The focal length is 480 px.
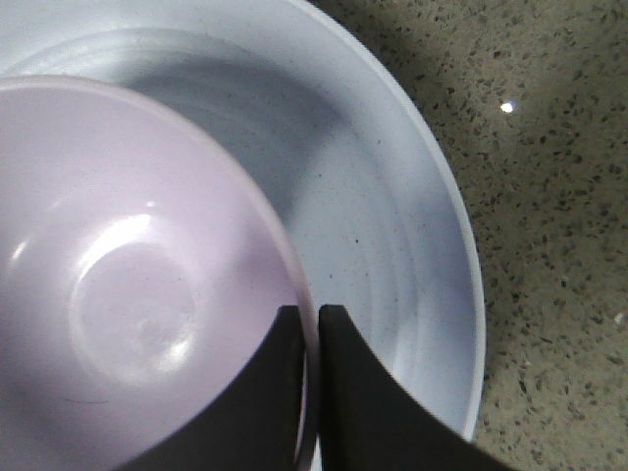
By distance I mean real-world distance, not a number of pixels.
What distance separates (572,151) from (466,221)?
5.5 cm

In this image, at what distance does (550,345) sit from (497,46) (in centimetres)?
10.2

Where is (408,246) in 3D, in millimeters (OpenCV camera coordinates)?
(29, 7, 149)

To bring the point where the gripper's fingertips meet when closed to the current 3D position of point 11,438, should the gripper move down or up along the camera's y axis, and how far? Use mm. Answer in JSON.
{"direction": "down", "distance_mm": 33}

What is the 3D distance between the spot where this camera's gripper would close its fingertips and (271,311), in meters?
0.023

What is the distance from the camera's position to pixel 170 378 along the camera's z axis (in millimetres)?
156

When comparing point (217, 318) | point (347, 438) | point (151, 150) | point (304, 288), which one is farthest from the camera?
point (217, 318)

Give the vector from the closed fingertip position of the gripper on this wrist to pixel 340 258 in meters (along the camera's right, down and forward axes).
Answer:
(0.008, -0.019, 0.038)

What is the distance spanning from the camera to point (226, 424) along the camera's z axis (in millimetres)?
69

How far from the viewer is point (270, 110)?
0.545 feet

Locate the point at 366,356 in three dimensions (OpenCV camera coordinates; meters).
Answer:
(0.010, 0.025, 0.092)

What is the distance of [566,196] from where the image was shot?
163 mm

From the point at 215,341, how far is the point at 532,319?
103 millimetres

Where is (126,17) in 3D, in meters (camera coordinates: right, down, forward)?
(-0.064, -0.070, 0.165)

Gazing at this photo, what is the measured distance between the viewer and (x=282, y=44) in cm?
15.5

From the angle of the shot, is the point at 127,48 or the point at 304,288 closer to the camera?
the point at 304,288

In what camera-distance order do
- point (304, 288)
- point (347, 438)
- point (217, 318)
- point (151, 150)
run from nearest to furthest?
1. point (347, 438)
2. point (304, 288)
3. point (151, 150)
4. point (217, 318)

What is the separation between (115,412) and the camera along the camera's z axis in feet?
0.506

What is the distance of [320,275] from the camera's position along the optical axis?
0.159m

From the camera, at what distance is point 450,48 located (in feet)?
0.553

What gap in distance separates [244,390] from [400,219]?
3.34 inches

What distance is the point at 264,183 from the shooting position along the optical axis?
0.165 metres

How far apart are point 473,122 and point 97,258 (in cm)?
13.3

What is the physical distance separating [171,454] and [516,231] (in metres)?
0.136

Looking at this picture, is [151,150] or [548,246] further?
[548,246]

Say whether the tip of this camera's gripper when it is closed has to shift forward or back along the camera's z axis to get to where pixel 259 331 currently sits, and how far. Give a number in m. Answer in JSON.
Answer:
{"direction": "forward", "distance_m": 0.023}

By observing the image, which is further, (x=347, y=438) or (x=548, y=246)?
(x=548, y=246)
